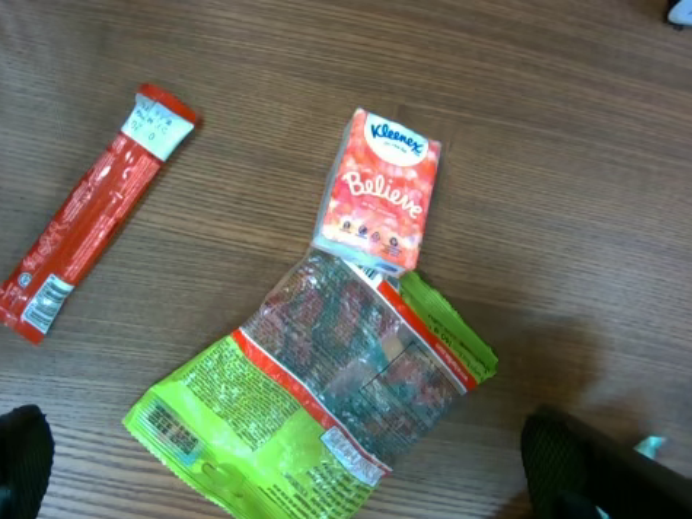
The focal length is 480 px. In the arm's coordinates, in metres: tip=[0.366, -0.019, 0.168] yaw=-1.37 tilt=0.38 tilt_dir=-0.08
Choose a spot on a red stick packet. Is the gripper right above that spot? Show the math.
Red stick packet: pixel (28, 299)
Where the gripper would land: (255, 294)
Error right in the picture ≈ -0.121 m
Error up in the picture ≈ 0.000 m
Picture right, in the arm's axes = (cos(yaw), sin(yaw)) = (cos(-1.37), sin(-1.37)) = (0.199, -0.980)
Picture up, in the arm's axes = (-sin(yaw), cos(yaw)) = (0.980, 0.199)
Move = error right × picture right + error up × picture up = -0.121 × (0.199, -0.980) + 0.000 × (0.980, 0.199) = (-0.024, 0.119) m
New position = tip + move = (0.366, -0.019) + (-0.024, 0.119) = (0.342, 0.100) m
Length of the move = √((-0.024)² + 0.119²) = 0.121 m
Lined up (within 0.02 m)? 0.121 ≥ 0.02, so no
